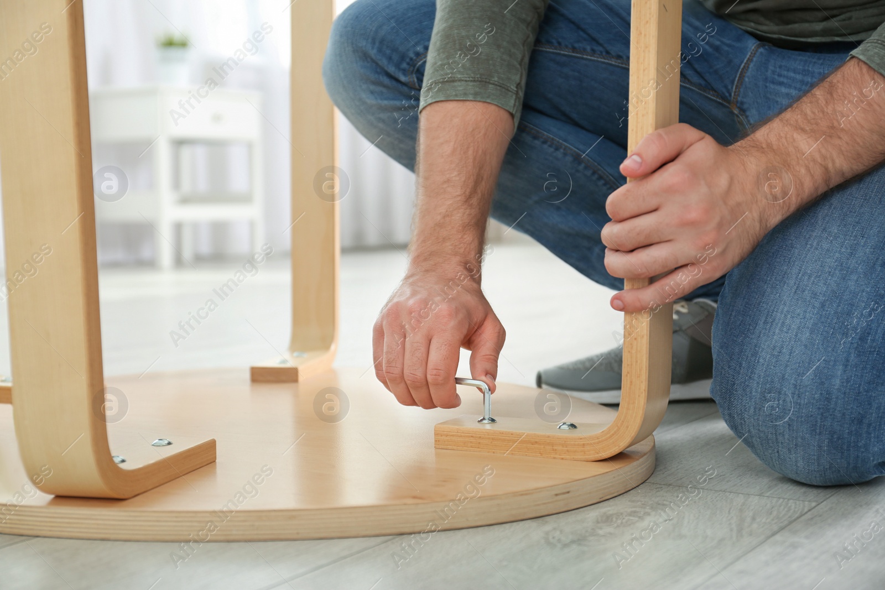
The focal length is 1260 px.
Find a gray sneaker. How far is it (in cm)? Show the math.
Pixel: (610, 361)
Opposite edges: (537, 386), (709, 343)
Span in pixels = √((709 - 537)² + (386 - 343)²) = 177 px
Physical span ≈ 18.0 cm
Depth = focal length × physical span / span in pixels = 1260 × 18.0 / 177 = 128.1 cm
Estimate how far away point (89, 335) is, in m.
0.868
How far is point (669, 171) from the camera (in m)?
0.938
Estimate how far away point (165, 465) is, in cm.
94.5
